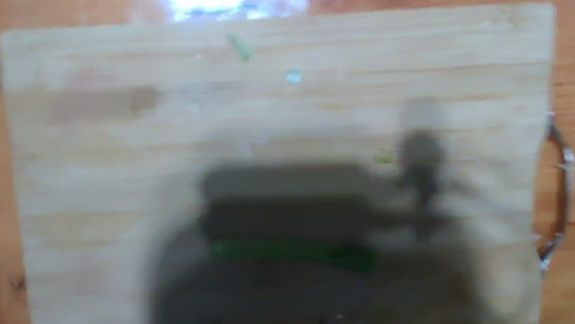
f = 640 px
Point 173,94 — depth?
387 mm
How far are point 371,94 and point 173,94 from each other?
120 mm
Estimate the distance from the camera to point 538,139.
416 mm
Estimate how far from the lens point 371,94 is.
400 mm
What's the distance to point 139,250 from the camera position?
400 mm
Can you estimate how far point 321,14 is from point 139,250?
183 mm
